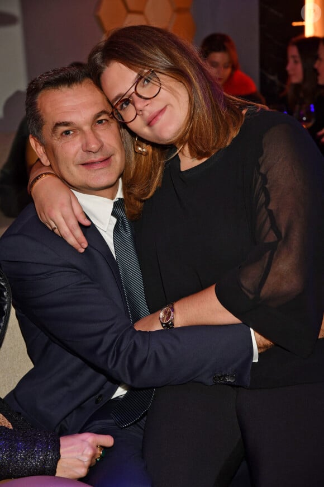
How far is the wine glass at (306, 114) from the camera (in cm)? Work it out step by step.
Edges: (308, 105), (308, 129)
Actual size ≈ 14.7 cm
Size in pixels = 129 - 105 = 24 px
Focal length ≈ 560 px
Distance from the camera = focal length × actual size / size in pixels = 560 × 14.7 / 24 = 343.0 cm
